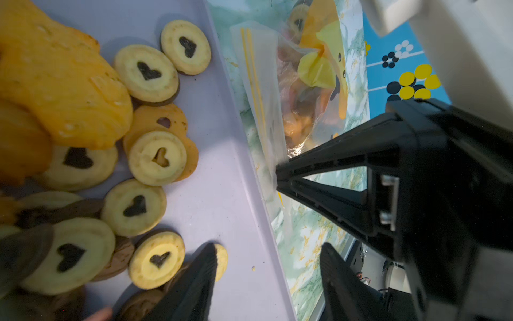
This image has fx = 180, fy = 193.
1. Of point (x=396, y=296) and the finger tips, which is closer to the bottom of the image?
Point (x=396, y=296)
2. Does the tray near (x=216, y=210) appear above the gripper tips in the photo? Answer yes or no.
Yes
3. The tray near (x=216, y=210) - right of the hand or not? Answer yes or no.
No
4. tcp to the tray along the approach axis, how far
About 4.9 centimetres
